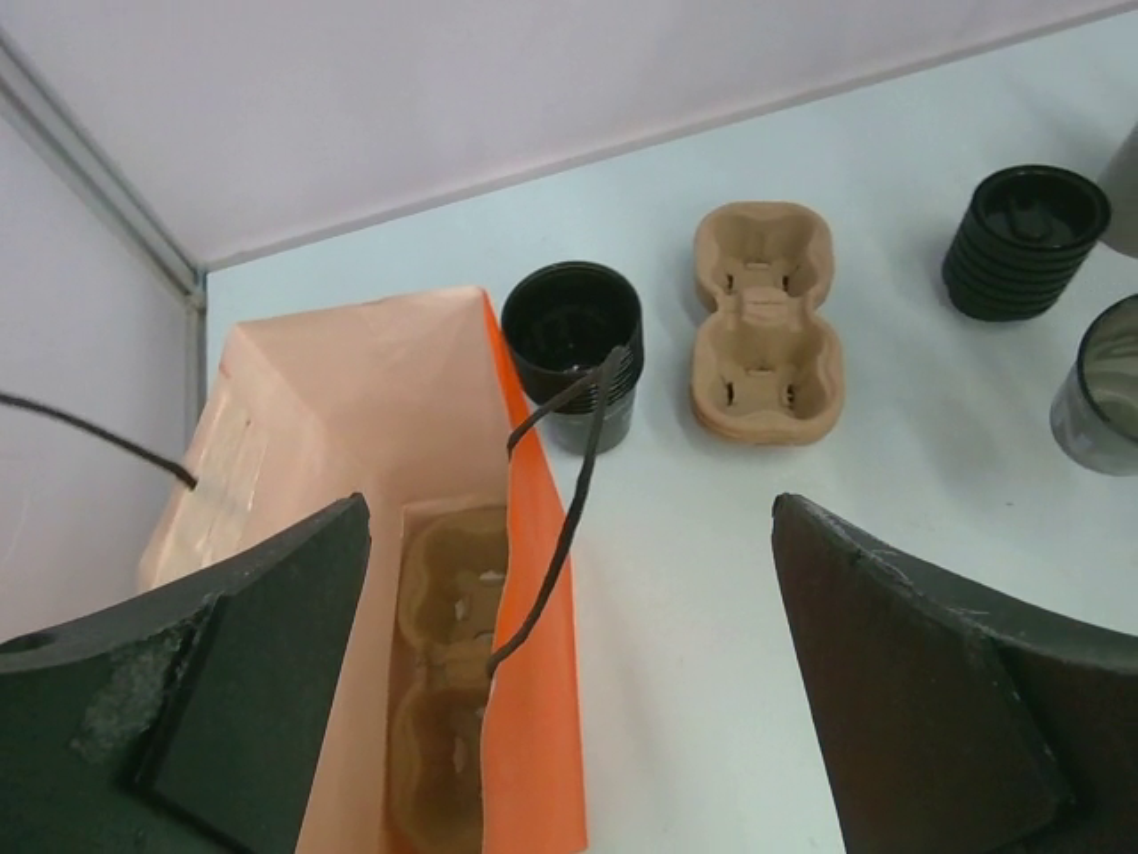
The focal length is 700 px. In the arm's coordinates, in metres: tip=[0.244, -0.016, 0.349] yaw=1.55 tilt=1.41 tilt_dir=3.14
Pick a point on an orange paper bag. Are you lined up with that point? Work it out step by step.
Orange paper bag: pixel (388, 401)
Where the gripper would land, going straight down: (638, 728)
Error right in the picture ≈ -0.108 m
Error up in the picture ≈ 0.128 m
Picture right, in the arm's axes = (cos(yaw), sin(yaw)) = (cos(1.55), sin(1.55)) = (0.021, 1.000)
Picture up, in the arm's axes = (-sin(yaw), cos(yaw)) = (-1.000, 0.021)
Move = error right × picture right + error up × picture up = -0.108 × (0.021, 1.000) + 0.128 × (-1.000, 0.021) = (-0.130, -0.105) m
Target = tip + move = (0.244, -0.016) + (-0.130, -0.105) = (0.114, -0.121) m
Length of the move = √((-0.130)² + (-0.105)²) = 0.167 m
Lined up (within 0.02 m)? 0.167 ≥ 0.02, so no
